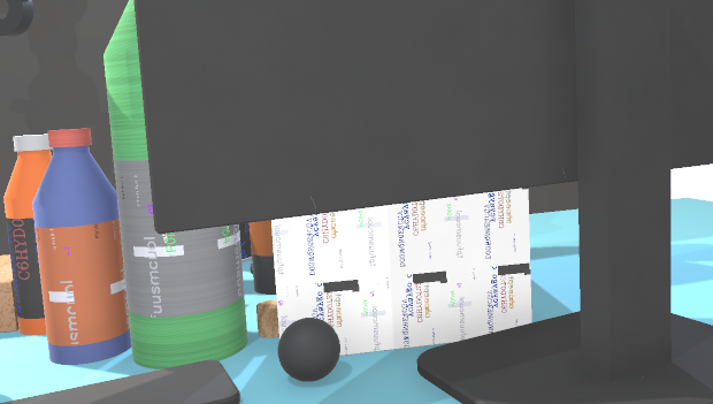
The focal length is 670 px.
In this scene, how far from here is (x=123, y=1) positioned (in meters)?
1.117

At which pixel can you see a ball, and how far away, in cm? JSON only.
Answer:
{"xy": [308, 349], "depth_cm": 44.5}

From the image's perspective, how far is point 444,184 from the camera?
0.372 meters

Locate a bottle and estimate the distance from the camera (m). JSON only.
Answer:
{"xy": [79, 254], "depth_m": 0.521}

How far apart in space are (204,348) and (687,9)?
421 mm

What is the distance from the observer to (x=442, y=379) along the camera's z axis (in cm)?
43.1

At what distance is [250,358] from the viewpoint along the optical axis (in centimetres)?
51.7

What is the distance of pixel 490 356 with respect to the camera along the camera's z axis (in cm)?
46.0

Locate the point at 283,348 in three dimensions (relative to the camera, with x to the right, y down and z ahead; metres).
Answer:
(-0.048, 0.097, 0.453)

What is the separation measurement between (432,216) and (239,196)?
8.33 inches

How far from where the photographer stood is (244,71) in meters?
0.319

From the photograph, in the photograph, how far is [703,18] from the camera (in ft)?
1.464

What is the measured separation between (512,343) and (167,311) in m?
0.252

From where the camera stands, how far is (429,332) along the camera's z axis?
0.514m

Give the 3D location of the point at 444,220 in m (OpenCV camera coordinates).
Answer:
(0.067, 0.014, 0.504)

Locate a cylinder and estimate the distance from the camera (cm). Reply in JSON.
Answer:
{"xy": [267, 319], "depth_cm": 55.7}
